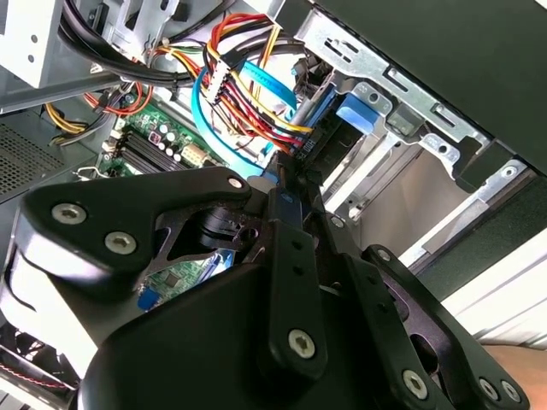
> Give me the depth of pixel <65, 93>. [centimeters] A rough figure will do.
The depth is 24cm.
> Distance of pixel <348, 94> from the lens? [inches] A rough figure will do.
Around 6in.
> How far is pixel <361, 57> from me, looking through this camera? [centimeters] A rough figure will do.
Close to 12cm.
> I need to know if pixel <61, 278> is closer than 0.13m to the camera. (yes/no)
Yes
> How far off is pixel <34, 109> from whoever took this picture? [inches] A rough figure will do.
14in, roughly.
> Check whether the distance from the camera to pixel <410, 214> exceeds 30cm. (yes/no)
No
